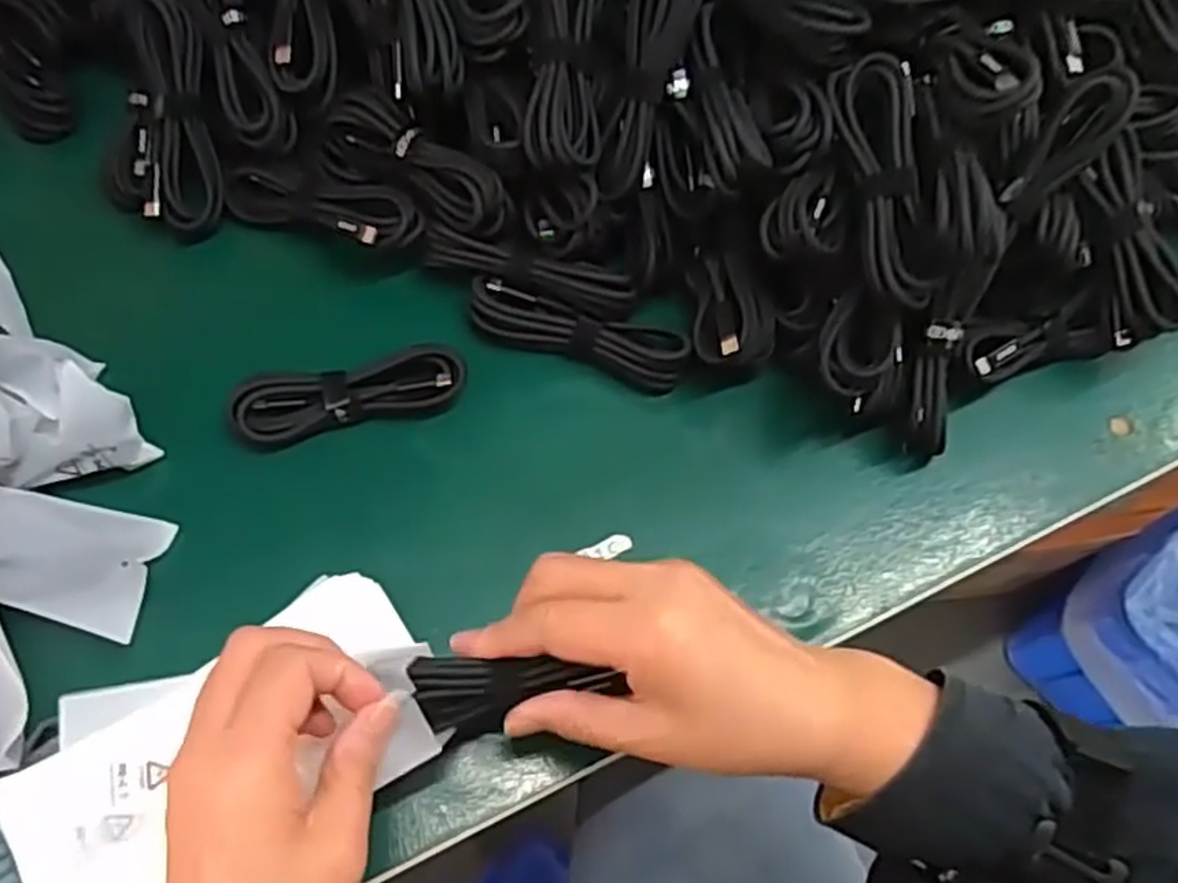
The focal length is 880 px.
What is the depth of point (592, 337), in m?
0.43
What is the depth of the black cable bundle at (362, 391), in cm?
43.1
